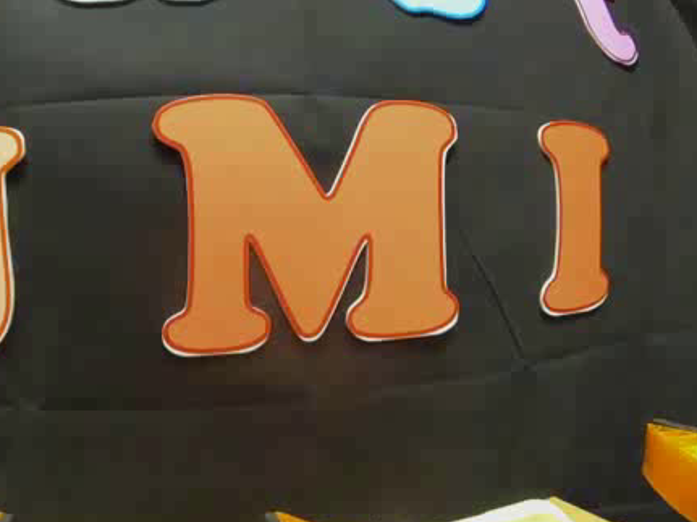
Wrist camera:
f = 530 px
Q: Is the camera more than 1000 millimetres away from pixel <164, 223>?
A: no
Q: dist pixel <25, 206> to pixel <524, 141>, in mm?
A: The distance is about 577 millimetres.
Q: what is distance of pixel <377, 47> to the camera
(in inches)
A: I'd estimate 21.5 inches.
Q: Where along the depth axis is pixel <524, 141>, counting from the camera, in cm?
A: Depth: 60.6 centimetres.
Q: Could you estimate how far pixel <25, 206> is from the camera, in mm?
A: The camera is 431 millimetres from pixel <25, 206>.
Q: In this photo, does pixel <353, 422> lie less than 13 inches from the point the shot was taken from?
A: no
